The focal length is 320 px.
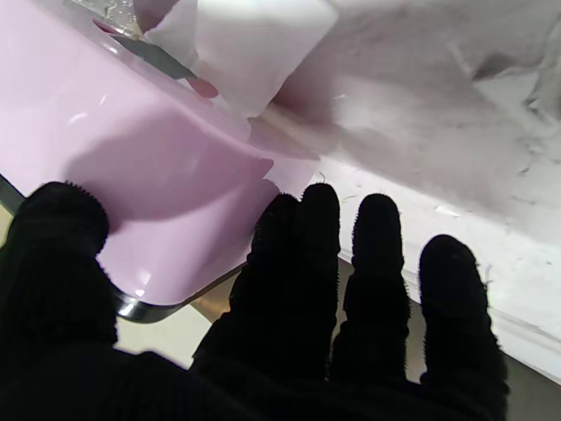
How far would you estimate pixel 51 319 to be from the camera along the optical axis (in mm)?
65

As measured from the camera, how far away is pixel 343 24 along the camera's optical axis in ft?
0.358

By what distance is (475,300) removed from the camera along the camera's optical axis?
10.1 cm

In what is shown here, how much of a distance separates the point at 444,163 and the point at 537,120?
4.5 cm

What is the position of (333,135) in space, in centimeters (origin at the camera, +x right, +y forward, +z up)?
(2.9, 17.6, 4.1)

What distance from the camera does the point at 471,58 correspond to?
0.092 metres

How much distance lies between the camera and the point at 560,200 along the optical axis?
11.6 cm

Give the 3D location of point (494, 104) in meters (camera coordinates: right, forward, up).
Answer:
(0.067, 0.100, 0.033)

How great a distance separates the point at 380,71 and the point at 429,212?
0.099m

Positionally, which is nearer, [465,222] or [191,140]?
[191,140]

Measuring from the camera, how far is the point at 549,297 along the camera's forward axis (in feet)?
0.607

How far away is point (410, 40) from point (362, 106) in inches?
1.66

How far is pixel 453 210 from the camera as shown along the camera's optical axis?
6.61 inches

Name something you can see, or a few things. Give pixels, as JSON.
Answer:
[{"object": "pink wall", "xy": [84, 134]}]

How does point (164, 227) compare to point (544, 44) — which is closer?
point (544, 44)

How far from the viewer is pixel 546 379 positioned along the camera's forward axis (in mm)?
335

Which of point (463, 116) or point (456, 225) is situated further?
point (456, 225)

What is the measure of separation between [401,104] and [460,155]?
32 millimetres
